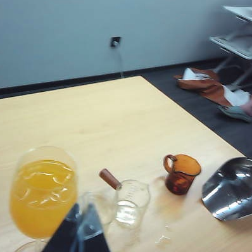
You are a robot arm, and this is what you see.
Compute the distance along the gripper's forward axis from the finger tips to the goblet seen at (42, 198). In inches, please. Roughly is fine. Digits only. 6
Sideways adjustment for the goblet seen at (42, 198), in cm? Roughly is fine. left by 6
